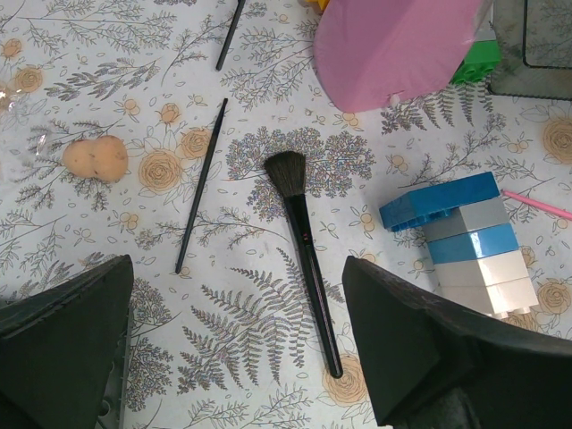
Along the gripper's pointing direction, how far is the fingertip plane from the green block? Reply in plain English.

Roughly 23.5 cm ahead of the tips.

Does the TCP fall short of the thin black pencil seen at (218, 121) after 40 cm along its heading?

no

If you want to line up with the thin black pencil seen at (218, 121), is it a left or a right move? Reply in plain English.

Left, I think.

